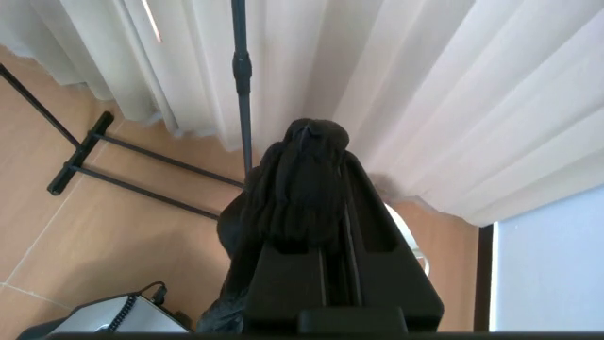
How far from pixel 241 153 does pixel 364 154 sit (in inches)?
22.64

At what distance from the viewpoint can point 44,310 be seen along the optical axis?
40.55 inches

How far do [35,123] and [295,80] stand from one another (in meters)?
1.220

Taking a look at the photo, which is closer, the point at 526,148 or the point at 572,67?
the point at 572,67

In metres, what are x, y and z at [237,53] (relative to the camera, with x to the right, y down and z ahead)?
(-0.108, -0.194, 0.510)

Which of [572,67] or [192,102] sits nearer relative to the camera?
[572,67]

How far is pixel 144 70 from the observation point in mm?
1006

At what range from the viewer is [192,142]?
138.6cm

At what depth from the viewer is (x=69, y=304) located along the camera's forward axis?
104.9 cm

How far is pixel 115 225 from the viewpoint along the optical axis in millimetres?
1183

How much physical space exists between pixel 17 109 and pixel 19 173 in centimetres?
33.5

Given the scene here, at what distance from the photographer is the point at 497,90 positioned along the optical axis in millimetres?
711

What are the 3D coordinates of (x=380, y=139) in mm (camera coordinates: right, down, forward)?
(259, -101, 1009)

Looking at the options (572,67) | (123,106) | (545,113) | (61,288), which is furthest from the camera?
(123,106)

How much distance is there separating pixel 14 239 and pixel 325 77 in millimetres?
1264

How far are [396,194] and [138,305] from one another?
3.438 ft

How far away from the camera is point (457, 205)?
1275 millimetres

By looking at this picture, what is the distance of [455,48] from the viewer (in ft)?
2.121

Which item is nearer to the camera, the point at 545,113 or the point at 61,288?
the point at 545,113

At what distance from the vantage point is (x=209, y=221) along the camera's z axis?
1236 mm

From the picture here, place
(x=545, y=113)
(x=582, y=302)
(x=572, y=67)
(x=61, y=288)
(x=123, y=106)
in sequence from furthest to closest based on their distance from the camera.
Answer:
(x=123, y=106) → (x=61, y=288) → (x=582, y=302) → (x=545, y=113) → (x=572, y=67)

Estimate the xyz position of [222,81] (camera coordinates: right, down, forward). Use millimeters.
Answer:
(-260, -288, 999)

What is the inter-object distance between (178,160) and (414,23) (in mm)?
1076
